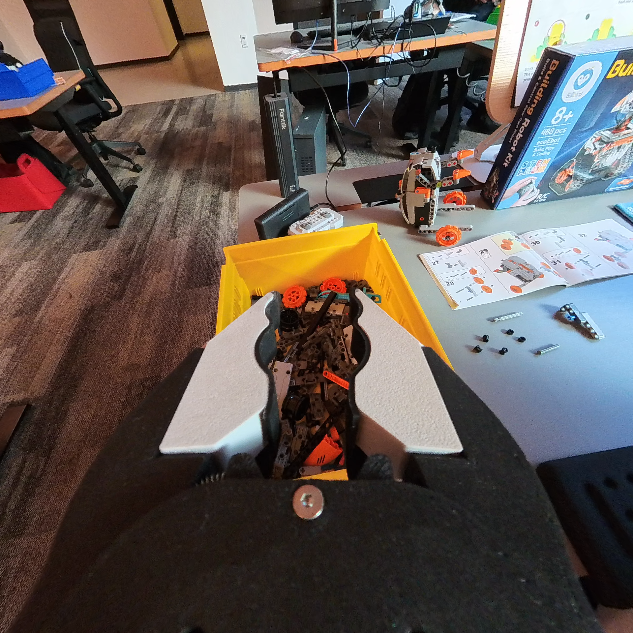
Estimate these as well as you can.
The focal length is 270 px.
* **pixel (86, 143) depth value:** 168.8 centimeters
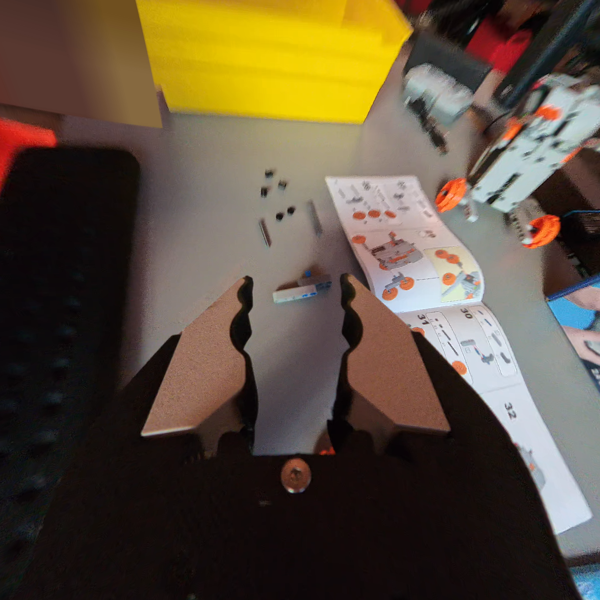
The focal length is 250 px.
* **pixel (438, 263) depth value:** 25.5 centimeters
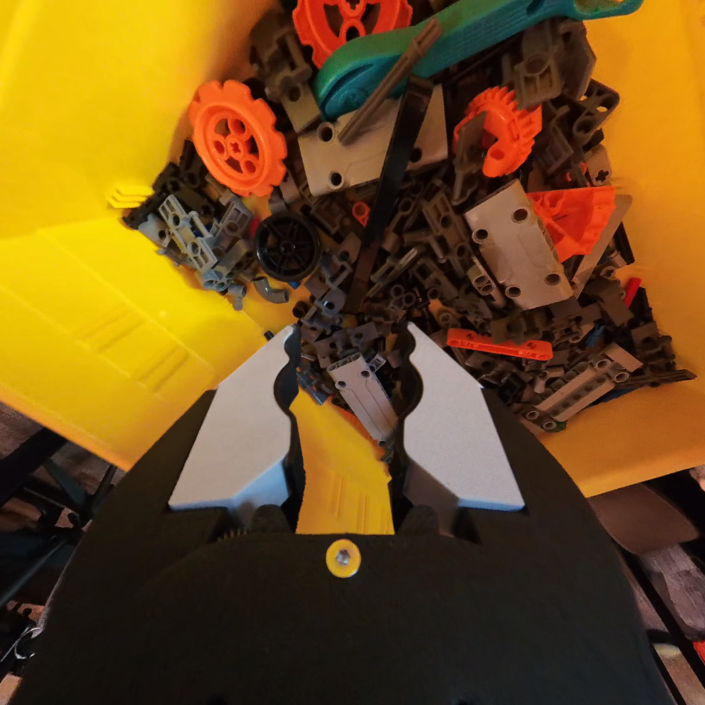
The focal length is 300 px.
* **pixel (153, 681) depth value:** 3.8 centimeters
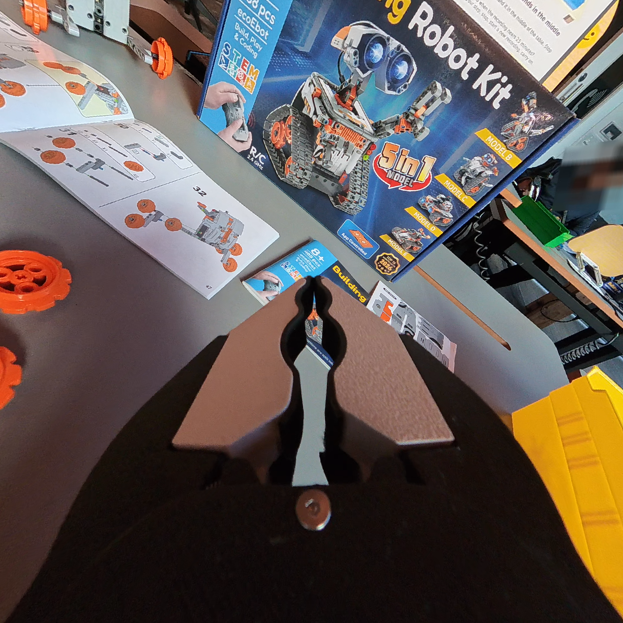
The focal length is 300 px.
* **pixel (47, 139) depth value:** 22.3 centimeters
